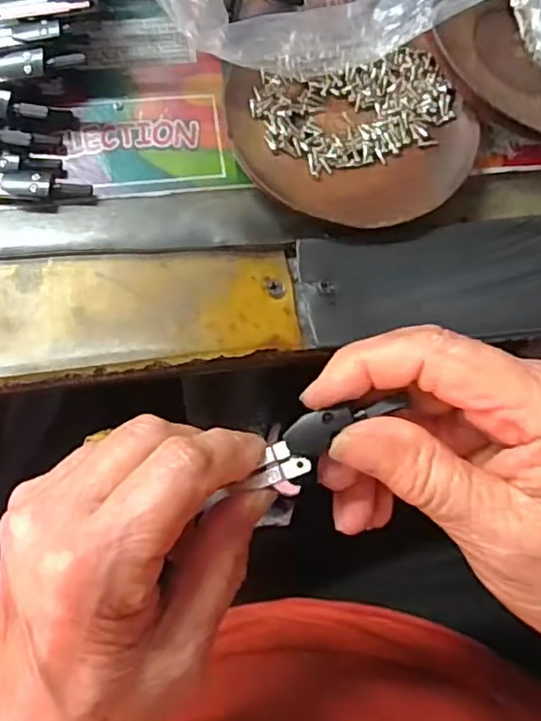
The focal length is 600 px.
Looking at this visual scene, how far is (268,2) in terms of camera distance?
292mm

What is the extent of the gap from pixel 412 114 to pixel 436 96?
0.014 m

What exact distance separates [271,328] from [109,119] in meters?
0.127

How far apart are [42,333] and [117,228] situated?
0.057 metres

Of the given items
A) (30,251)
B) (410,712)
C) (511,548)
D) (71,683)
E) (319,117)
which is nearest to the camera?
(71,683)

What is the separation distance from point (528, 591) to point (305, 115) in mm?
202

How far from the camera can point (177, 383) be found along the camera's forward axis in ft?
1.576

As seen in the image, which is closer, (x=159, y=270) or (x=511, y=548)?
(x=511, y=548)

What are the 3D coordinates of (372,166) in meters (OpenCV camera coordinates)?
(0.046, -0.092, 0.276)

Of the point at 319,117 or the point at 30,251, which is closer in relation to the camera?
the point at 30,251

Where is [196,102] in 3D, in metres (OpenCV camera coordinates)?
(-0.037, -0.128, 0.274)

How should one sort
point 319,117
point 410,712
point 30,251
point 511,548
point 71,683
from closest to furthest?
point 71,683 → point 511,548 → point 30,251 → point 319,117 → point 410,712

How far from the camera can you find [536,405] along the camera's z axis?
0.184m

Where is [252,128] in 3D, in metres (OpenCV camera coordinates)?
(-0.008, -0.108, 0.263)

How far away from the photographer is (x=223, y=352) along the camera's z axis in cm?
25.9

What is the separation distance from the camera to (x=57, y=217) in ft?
0.828

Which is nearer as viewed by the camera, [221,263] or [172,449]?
[172,449]

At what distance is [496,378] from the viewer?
18.6 cm

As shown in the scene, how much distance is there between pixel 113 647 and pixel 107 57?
254mm

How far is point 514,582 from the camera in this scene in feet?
0.639

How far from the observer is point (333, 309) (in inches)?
10.30

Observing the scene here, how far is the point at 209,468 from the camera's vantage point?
180 mm

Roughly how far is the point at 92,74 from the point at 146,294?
0.119 metres
